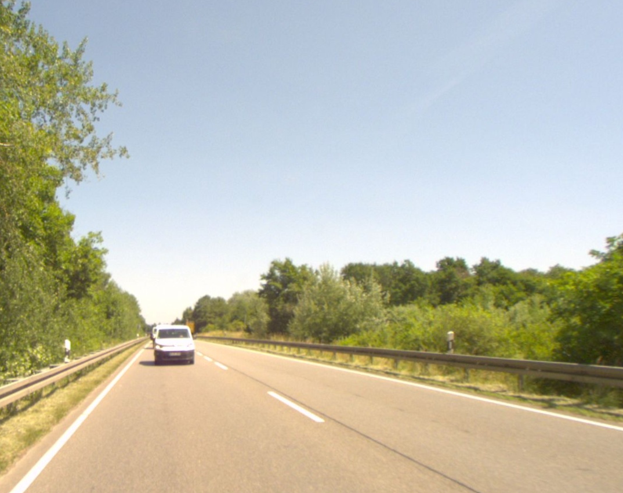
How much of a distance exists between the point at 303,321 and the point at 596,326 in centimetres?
3245

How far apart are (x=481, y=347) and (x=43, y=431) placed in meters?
15.7

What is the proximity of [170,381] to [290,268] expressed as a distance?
37564 mm

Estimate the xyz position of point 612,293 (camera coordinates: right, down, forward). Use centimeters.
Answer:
(583, 111, 1317)

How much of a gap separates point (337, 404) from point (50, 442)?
620 centimetres

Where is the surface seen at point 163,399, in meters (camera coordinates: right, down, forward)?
(-3.42, 3.51, 11.66)

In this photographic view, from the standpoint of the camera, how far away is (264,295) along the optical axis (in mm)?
54699

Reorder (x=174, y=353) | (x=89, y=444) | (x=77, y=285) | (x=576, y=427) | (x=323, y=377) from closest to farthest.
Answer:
(x=89, y=444) → (x=576, y=427) → (x=323, y=377) → (x=174, y=353) → (x=77, y=285)

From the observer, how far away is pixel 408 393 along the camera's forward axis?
44.0ft

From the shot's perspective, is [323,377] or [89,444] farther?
[323,377]

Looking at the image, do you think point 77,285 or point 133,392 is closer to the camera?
point 133,392

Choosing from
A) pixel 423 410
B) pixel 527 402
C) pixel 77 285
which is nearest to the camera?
pixel 423 410

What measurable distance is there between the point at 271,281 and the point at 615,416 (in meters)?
42.7

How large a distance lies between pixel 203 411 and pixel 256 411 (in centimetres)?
105

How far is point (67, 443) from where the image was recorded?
686 centimetres

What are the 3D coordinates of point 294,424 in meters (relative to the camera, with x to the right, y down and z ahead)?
(-0.30, 2.96, 8.89)

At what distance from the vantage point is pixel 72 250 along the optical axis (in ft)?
95.9

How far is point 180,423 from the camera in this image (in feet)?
28.6

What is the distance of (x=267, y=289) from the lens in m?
53.7

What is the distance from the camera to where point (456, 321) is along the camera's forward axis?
20.7 meters

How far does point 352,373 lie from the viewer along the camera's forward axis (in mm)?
18956

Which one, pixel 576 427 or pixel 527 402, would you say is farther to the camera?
pixel 527 402

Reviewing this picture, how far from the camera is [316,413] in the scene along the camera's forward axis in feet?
33.4
